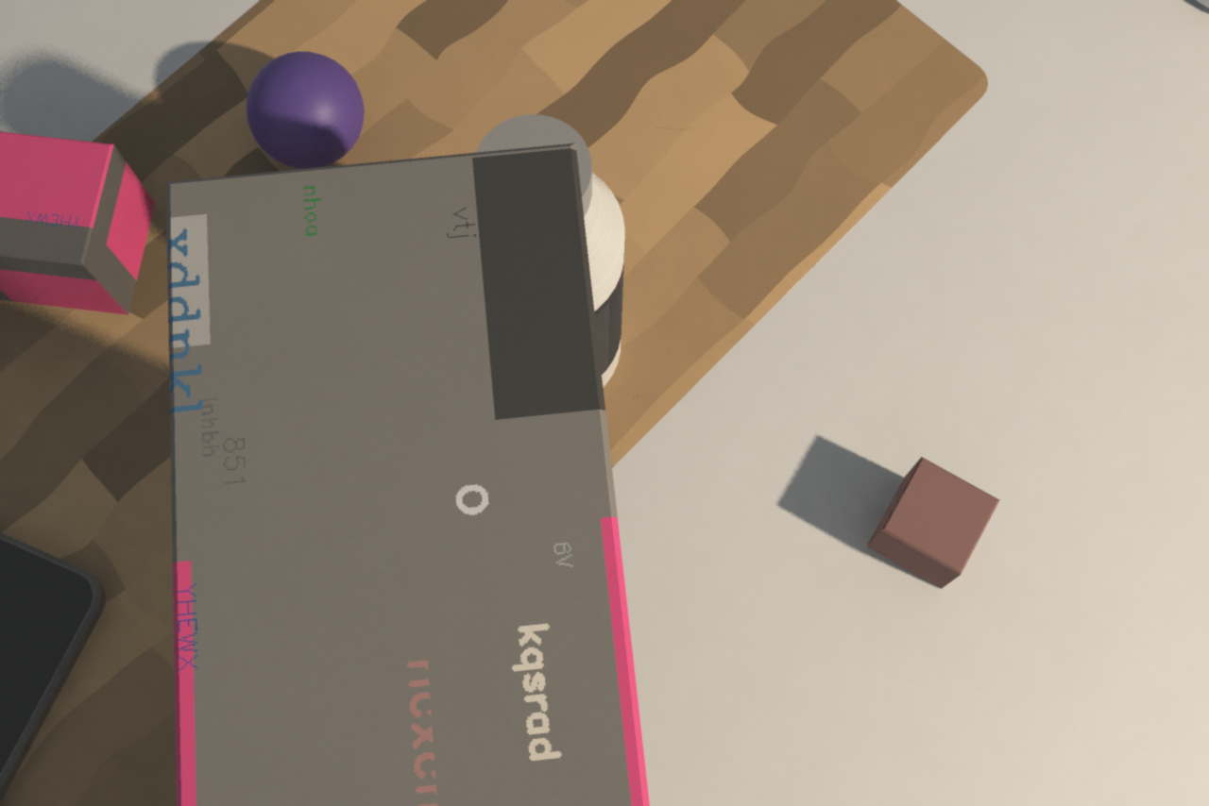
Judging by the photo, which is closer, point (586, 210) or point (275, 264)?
point (275, 264)

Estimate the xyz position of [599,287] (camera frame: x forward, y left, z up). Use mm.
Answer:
(390, 1, 32)

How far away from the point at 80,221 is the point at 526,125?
17.0cm

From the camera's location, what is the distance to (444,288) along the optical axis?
0.186 meters

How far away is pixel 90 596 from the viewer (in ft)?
1.475

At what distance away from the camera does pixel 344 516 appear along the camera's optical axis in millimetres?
177

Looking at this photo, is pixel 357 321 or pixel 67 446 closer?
pixel 357 321

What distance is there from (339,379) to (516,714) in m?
0.048

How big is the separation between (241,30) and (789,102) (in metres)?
0.202

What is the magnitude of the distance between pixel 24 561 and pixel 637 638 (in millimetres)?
198

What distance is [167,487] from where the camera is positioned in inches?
18.45

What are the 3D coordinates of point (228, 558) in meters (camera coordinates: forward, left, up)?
(0.175, 0.047, -0.019)

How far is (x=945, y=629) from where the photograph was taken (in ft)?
1.494

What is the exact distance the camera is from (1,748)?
43.6 centimetres

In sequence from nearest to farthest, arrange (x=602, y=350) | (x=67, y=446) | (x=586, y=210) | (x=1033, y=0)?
(x=586, y=210)
(x=602, y=350)
(x=67, y=446)
(x=1033, y=0)

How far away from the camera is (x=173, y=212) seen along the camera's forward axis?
0.189m

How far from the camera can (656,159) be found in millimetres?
504
